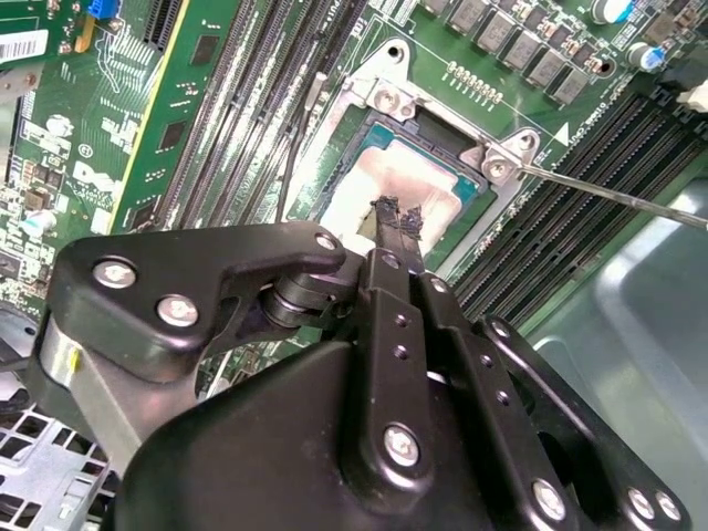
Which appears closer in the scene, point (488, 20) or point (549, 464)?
point (549, 464)

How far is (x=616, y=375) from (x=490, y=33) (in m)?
0.125

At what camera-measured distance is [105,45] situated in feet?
0.475

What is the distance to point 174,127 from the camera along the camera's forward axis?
0.140m

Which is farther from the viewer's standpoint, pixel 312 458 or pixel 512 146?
pixel 512 146

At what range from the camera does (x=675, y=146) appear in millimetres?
152

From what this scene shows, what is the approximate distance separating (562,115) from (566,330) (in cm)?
8.9

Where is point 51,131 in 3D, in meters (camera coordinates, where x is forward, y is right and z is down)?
(0.158, -0.109, -0.048)

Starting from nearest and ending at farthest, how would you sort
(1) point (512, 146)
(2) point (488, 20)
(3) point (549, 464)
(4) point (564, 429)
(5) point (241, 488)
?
(5) point (241, 488) → (3) point (549, 464) → (4) point (564, 429) → (2) point (488, 20) → (1) point (512, 146)

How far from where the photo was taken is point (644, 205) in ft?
0.353

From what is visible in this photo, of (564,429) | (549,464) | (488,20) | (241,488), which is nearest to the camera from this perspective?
(241,488)

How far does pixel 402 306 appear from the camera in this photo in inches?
3.90

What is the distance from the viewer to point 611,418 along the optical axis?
150 millimetres

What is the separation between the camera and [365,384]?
0.233 feet

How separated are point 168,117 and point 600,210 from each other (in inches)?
6.14

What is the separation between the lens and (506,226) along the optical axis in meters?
0.174

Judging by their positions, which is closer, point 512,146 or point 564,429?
point 564,429

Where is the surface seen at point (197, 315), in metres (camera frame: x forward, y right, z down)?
(0.072, -0.025, 0.009)

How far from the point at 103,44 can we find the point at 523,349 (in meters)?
0.163

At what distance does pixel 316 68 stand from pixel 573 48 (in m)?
0.083

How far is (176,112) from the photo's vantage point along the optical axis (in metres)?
0.137

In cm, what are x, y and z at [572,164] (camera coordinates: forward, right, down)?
(15.5, 7.8, -3.5)

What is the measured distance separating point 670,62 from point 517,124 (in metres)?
0.048
